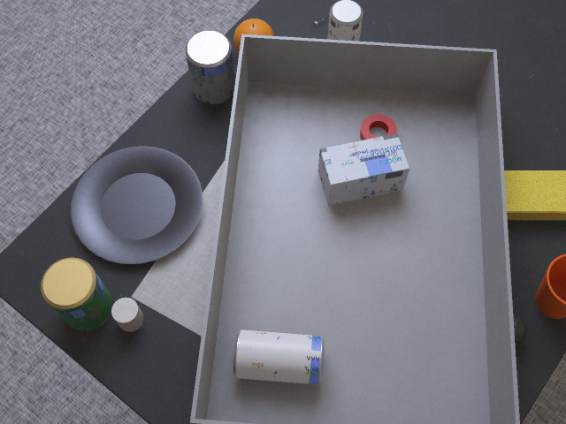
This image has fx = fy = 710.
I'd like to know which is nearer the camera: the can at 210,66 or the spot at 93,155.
The can at 210,66.

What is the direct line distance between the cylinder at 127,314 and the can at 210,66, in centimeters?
Approximately 40 centimetres.

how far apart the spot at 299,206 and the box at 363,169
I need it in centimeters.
Approximately 12 centimetres.

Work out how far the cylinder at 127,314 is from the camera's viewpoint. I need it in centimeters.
Approximately 100 centimetres.

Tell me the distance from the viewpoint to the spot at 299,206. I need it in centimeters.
Approximately 112 centimetres.

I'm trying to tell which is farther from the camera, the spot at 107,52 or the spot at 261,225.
The spot at 107,52.

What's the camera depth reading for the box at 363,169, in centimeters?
Approximately 107 centimetres.

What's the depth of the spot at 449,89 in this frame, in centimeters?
Approximately 120 centimetres.

